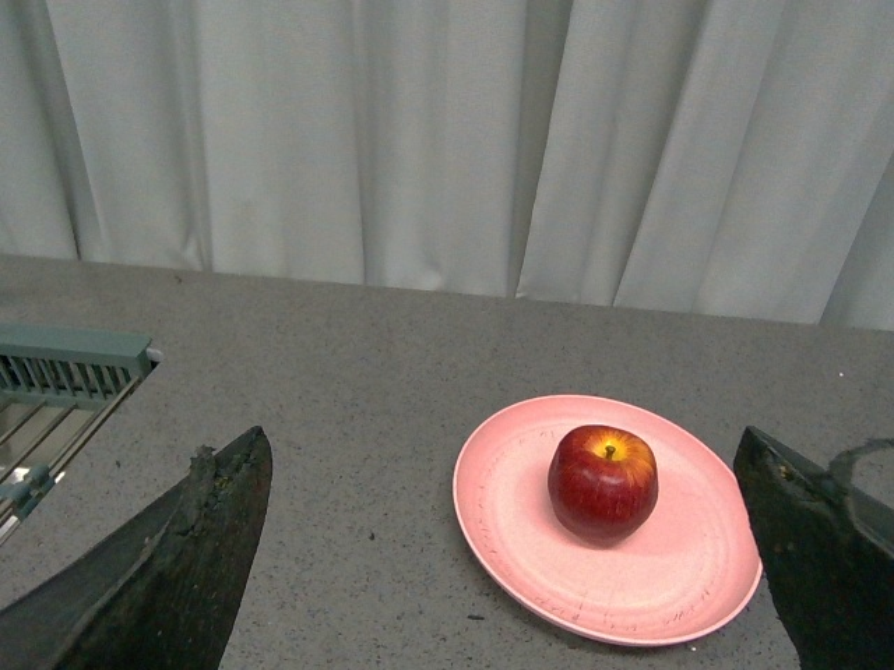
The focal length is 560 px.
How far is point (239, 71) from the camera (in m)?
0.62
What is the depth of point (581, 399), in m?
0.51
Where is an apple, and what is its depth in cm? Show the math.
Pixel: (601, 483)
Opposite edges: (602, 425), (602, 539)
Span in pixels = 539 − 425 = 114 px
Actual span ≈ 7.9 cm
Depth = focal length × actual span ÷ span in pixels = 560 × 7.9 ÷ 114 = 38.8 cm
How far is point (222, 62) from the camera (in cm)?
61.1
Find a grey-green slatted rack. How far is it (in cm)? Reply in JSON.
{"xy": [70, 366], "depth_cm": 61.2}
